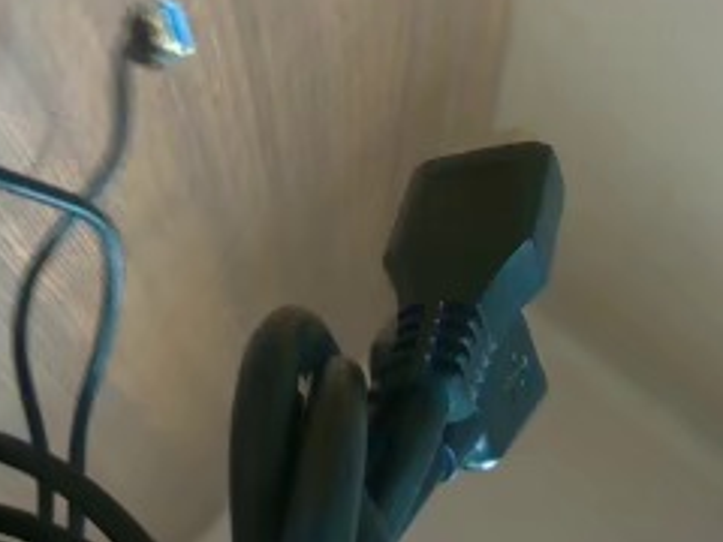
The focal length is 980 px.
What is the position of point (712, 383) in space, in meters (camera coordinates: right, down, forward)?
(0.332, 0.109, 0.955)

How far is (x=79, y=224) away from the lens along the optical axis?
1.493 ft

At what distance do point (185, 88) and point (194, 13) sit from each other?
4.0 centimetres

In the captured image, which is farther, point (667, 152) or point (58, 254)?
point (667, 152)

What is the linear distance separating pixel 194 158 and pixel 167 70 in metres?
0.073

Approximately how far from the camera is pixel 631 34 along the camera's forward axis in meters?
0.669

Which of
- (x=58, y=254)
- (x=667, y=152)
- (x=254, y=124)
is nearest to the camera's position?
(x=58, y=254)

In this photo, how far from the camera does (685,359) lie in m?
0.957

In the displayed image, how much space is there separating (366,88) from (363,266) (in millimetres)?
245

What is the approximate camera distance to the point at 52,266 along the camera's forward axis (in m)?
0.457

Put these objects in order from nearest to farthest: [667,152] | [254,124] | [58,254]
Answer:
[58,254] < [254,124] < [667,152]

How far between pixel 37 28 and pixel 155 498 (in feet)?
1.736

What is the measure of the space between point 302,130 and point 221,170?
0.070 metres

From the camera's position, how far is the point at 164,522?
2.828ft

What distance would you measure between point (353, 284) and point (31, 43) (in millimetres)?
523

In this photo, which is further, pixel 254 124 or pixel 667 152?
pixel 667 152

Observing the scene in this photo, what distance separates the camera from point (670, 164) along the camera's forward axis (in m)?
0.748

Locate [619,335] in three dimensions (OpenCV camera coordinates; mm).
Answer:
(258, 68, 1014)

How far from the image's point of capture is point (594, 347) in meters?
1.075

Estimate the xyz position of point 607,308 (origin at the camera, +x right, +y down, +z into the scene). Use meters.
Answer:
(0.240, 0.039, 0.990)

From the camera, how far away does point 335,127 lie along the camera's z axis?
619mm

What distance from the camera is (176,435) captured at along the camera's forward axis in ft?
2.444
